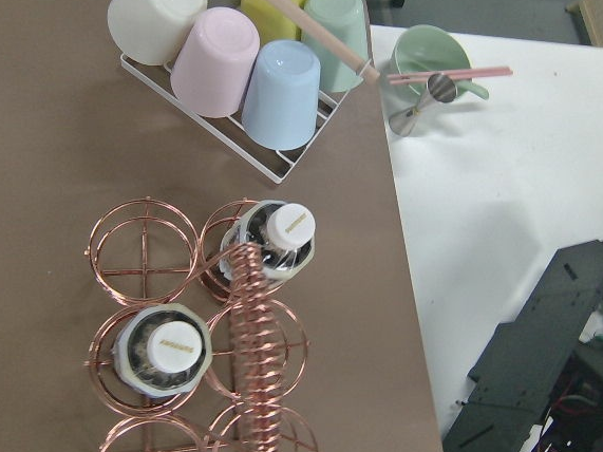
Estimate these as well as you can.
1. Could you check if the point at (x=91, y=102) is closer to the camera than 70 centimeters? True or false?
True
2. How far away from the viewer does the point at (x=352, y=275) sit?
The depth is 57.2 centimeters.
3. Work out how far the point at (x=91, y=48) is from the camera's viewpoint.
Looks like 54.7 centimeters.
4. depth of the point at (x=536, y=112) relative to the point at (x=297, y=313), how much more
Around 32.6 centimeters, I think.
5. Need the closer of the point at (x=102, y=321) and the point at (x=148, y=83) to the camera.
Going with the point at (x=102, y=321).
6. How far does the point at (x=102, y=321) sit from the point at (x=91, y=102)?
About 23.7 centimeters.
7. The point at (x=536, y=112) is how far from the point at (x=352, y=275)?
Looks like 52.8 centimeters.
